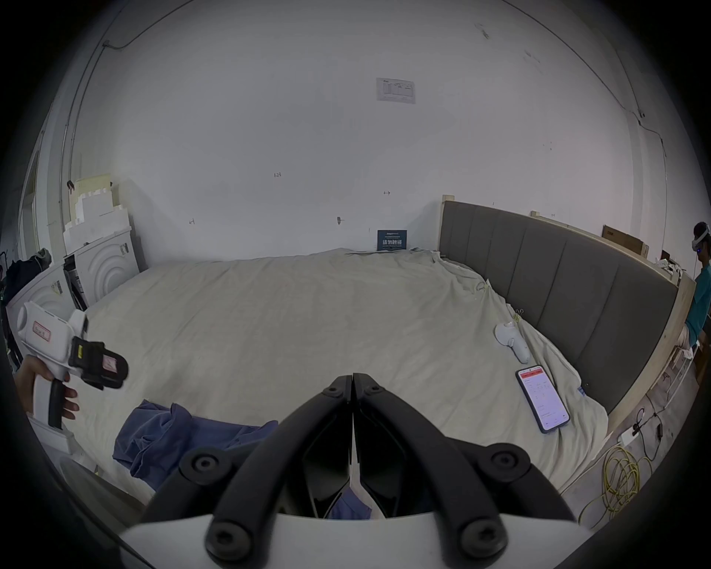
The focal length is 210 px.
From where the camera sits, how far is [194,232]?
1.10 m

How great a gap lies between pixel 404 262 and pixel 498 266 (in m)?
0.43

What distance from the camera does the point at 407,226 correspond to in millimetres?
1194

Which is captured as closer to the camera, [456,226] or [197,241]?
[456,226]

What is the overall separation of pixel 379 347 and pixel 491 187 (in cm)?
130.3

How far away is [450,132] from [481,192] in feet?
1.42

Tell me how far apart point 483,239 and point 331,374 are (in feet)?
2.34

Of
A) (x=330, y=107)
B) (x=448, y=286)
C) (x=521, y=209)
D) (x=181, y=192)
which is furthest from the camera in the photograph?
(x=521, y=209)

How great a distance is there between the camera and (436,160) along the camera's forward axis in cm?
103.0

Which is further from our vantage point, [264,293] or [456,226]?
[456,226]

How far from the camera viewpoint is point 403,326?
529 millimetres

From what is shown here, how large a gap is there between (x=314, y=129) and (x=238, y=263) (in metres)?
0.85

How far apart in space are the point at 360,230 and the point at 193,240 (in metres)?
1.12

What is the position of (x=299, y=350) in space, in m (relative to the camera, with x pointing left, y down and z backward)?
(0.130, 0.152, -0.461)

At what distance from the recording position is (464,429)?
27.2cm

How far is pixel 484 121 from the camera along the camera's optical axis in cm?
90.1

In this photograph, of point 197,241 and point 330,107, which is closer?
point 330,107

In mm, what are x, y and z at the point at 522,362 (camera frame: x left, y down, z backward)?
(-392, 183, -373)

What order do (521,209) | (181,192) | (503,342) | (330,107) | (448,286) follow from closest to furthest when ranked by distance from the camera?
(503,342) → (448,286) → (330,107) → (181,192) → (521,209)

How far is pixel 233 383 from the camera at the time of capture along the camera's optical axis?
1.184ft

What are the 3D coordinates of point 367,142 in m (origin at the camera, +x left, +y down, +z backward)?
(-0.065, -0.780, -0.978)

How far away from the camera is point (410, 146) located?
99.4cm

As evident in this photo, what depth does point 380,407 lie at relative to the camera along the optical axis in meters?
0.07
